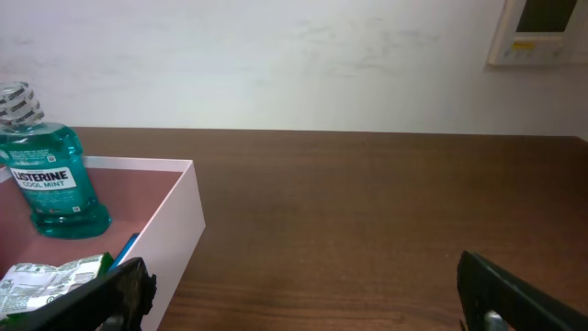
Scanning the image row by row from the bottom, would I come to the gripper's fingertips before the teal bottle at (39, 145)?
yes

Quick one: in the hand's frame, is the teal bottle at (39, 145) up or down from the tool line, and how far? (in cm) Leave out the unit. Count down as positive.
2.8

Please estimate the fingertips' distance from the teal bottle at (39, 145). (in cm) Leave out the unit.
30.5

